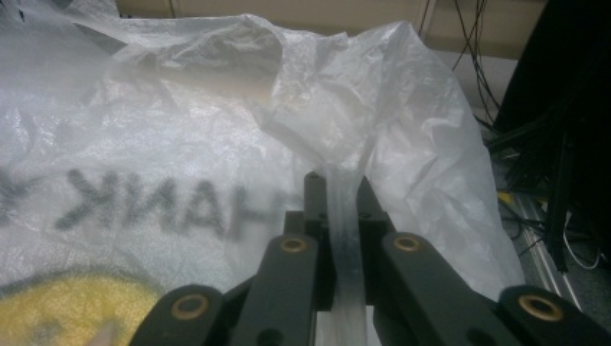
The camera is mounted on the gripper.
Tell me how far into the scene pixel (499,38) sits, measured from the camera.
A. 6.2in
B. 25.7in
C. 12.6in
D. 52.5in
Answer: D
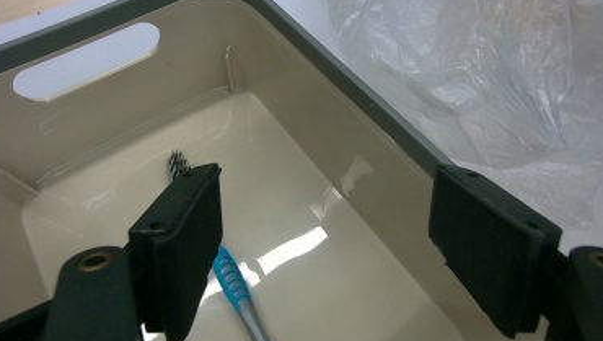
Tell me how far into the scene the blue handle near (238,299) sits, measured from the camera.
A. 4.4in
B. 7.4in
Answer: B
